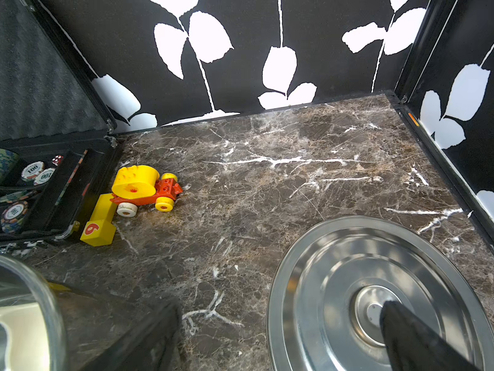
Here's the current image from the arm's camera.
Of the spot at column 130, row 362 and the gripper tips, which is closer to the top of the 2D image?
The gripper tips
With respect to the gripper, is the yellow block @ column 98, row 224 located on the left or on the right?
left
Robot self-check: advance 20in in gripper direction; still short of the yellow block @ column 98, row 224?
No
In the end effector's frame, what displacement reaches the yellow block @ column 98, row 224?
Left: 11.1in, down: 4.0in, forward: 8.0in
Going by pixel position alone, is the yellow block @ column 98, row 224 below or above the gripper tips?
Above
